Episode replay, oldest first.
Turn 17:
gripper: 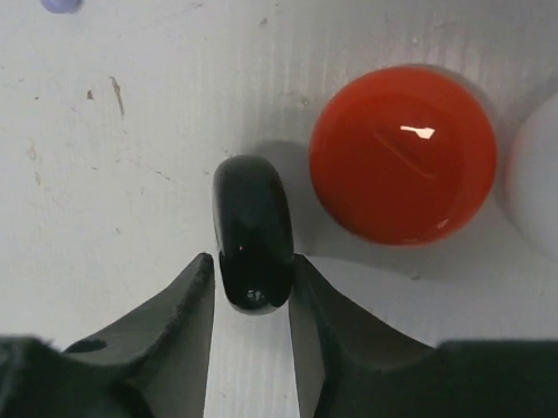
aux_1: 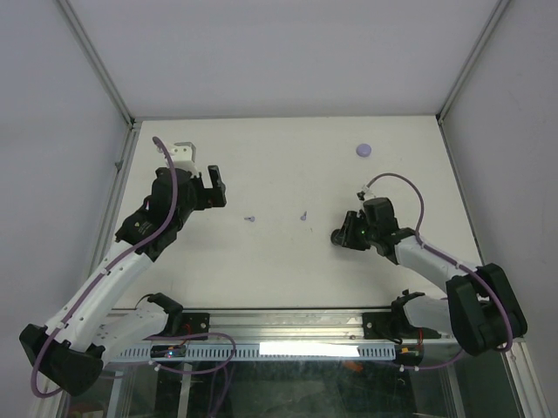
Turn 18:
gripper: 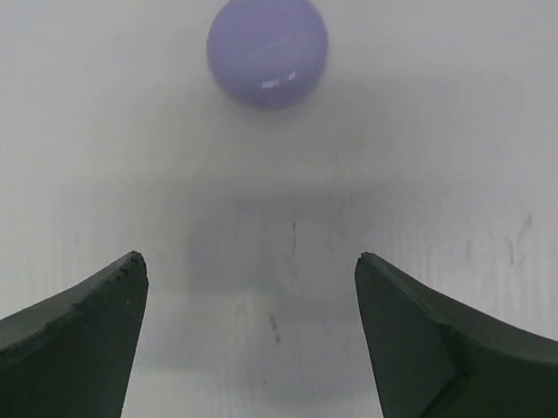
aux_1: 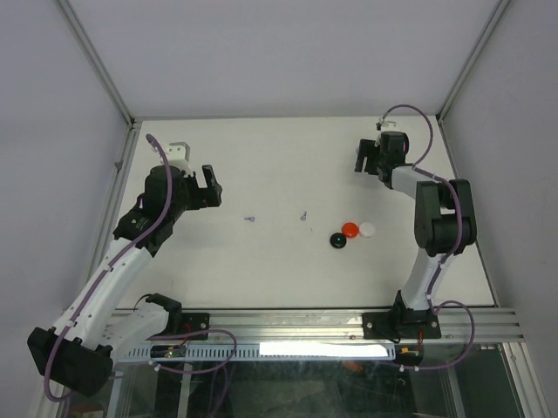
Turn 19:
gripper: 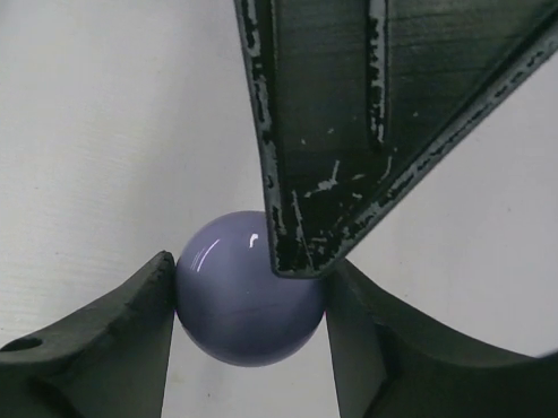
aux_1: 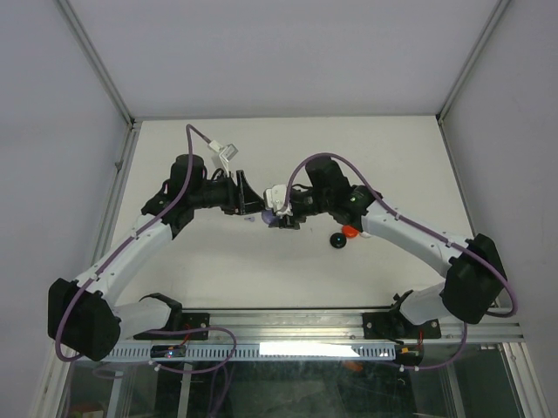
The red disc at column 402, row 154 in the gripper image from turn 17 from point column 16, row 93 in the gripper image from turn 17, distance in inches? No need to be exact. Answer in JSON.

{"answer_in": 7}

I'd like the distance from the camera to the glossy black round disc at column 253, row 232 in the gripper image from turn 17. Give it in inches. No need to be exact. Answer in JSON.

{"answer_in": 5}

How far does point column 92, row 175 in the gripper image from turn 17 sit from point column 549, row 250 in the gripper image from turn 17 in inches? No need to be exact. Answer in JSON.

{"answer_in": 7}

